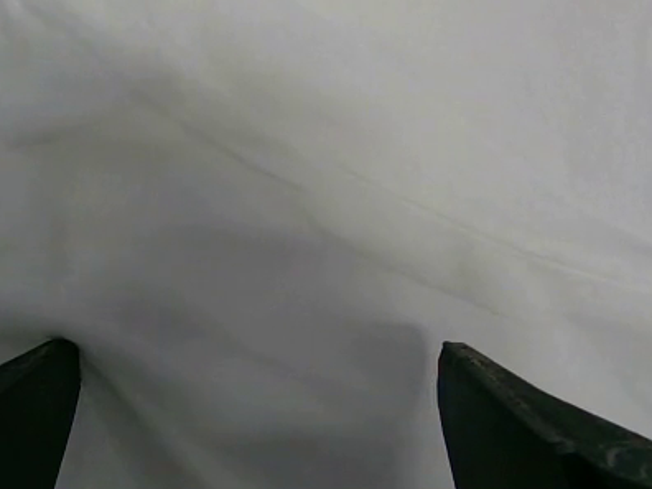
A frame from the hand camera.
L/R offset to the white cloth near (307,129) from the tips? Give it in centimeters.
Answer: 1.2 centimeters to the right
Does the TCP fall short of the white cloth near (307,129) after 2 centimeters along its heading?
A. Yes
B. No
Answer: A
